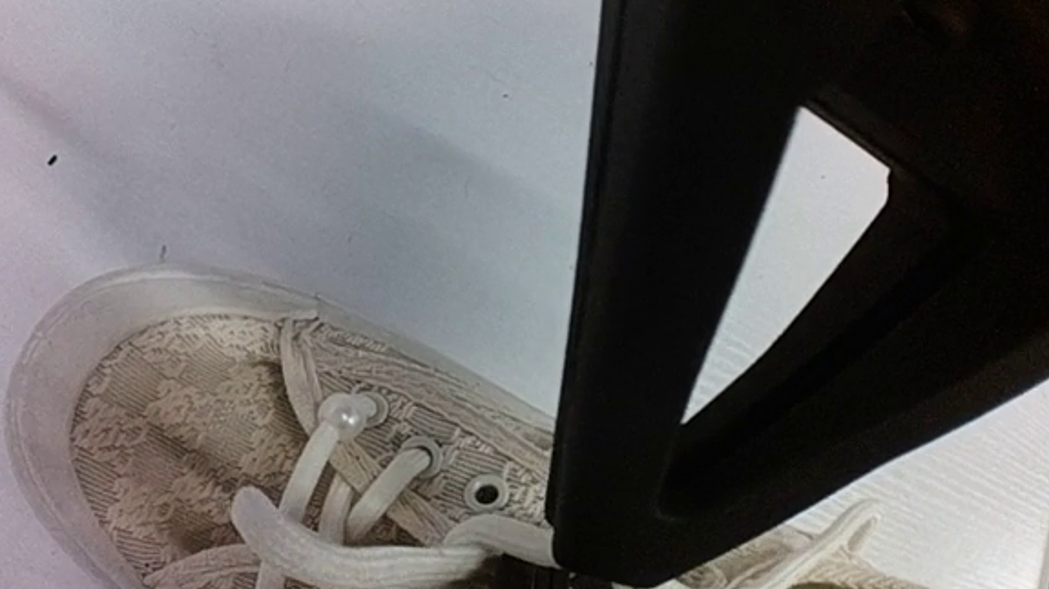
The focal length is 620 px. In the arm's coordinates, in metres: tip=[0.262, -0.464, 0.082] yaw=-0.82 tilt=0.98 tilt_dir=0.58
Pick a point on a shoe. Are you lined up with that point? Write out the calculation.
Shoe: pixel (290, 484)
Where the gripper would land if lowered straight down: (559, 554)
Error right in the image ≈ -0.048 m
Error up in the image ≈ 0.010 m
Image right, in the arm's axes = (cos(yaw), sin(yaw)) = (cos(-0.82), sin(-0.82)) = (0.682, -0.731)
Image up, in the arm's axes = (-sin(yaw), cos(yaw)) = (0.731, 0.682)
Move = error right · image right + error up · image up = -0.048 · (0.682, -0.731) + 0.010 · (0.731, 0.682) = (-0.025, 0.042) m
Goal = tip + move = (0.262, -0.464) + (-0.025, 0.042) = (0.237, -0.422) m
Length of the move = √((-0.025)² + 0.042²) = 0.049 m
Lined up (within 0.02 m)? 0.049 ≥ 0.02, so no
